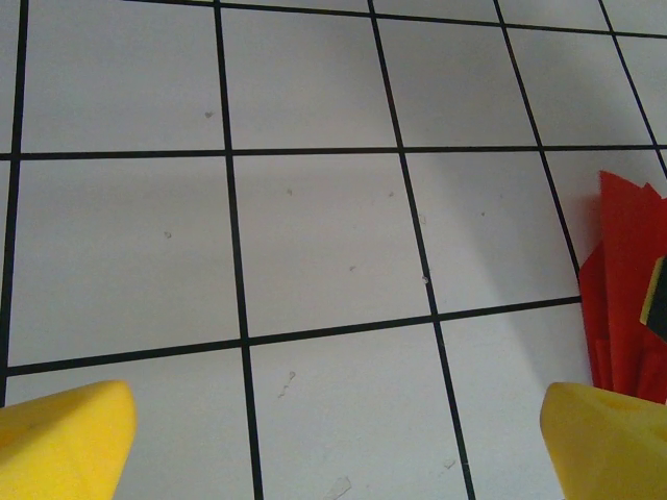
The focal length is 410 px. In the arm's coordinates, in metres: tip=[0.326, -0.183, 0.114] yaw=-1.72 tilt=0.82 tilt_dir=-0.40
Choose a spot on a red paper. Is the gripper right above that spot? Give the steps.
Red paper: pixel (625, 292)
Going straight down, the gripper lands at: (279, 396)
Offset right in the image ≈ 0.200 m
Offset up in the image ≈ 0.057 m
Image right, in the arm's axes = (cos(yaw), sin(yaw)) = (cos(-1.72), sin(-1.72)) = (-0.149, -0.989)
Image up, in the arm's axes = (-sin(yaw), cos(yaw)) = (0.989, -0.149)
Move = offset right · image right + offset up · image up = 0.200 · (-0.149, -0.989) + 0.057 · (0.989, -0.149) = (0.027, -0.206) m
Target = tip + move = (0.326, -0.183) + (0.027, -0.206) = (0.353, -0.389) m
Distance to move = √(0.027² + (-0.206)²) = 0.208 m
Lined up (within 0.02 m)? 0.208 ≥ 0.02, so no
